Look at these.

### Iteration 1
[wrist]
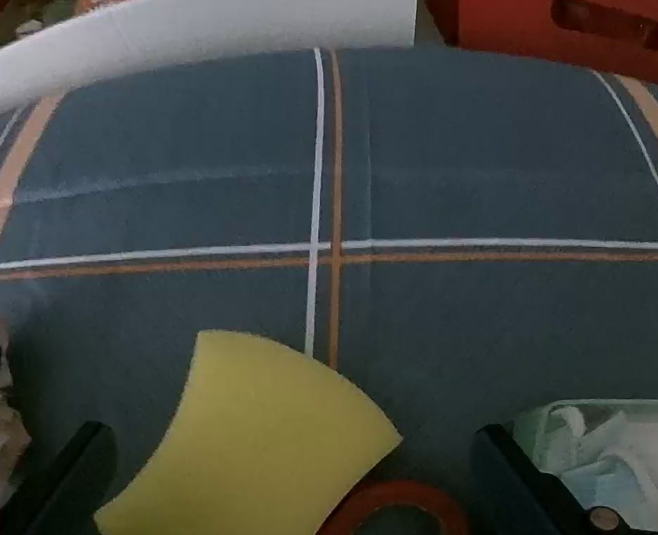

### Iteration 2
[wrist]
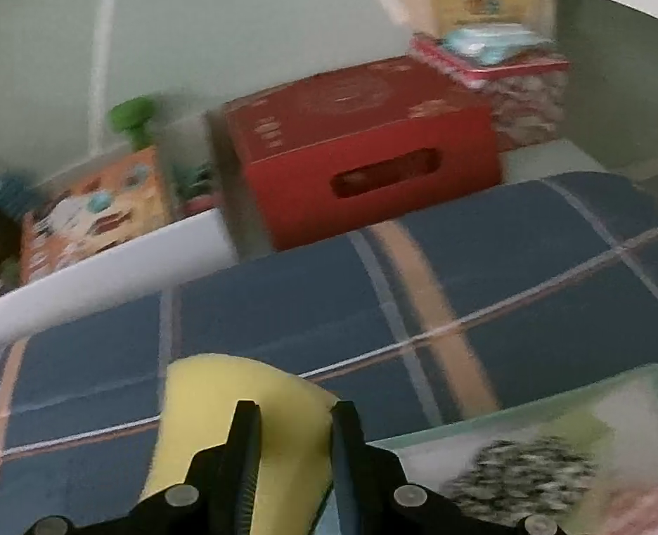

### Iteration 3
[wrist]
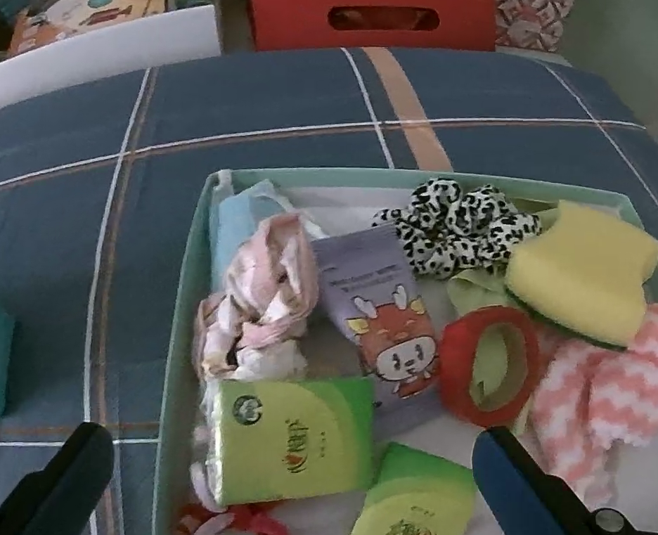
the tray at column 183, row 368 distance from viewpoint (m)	0.193
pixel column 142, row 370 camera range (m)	0.213
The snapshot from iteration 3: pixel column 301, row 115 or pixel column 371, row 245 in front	pixel column 371, row 245
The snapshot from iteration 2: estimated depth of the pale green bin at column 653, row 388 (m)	0.246
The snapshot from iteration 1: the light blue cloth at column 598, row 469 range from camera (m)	0.113
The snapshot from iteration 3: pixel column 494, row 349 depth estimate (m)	0.211
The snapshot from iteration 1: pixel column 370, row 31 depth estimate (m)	0.291
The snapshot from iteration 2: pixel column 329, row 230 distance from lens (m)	0.538
